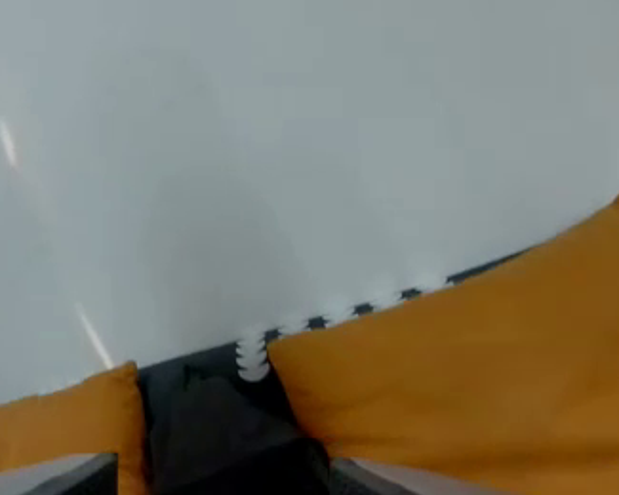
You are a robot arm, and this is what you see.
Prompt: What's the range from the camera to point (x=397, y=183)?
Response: Approx. 40.5 cm

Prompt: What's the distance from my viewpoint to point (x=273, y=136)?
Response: Approx. 39.6 cm

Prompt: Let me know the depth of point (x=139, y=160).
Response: Approx. 39.4 cm

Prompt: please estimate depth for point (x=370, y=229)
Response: Approx. 41.0 cm

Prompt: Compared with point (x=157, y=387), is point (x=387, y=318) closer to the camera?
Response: Yes

